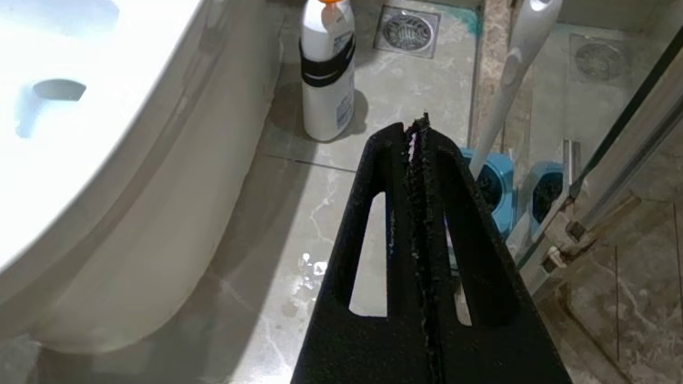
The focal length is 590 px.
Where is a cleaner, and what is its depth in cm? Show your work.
Position in the image: (326, 64)
Edge pixels: (300, 57), (354, 57)
Size in pixels = 354 - 300 = 54 px
Actual size ≈ 6.8 cm
Distance = focal length × actual size / size in pixels = 590 × 6.8 / 54 = 74.3 cm
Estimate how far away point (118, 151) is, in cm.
38.5
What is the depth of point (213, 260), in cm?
75.6
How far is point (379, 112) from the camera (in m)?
0.887
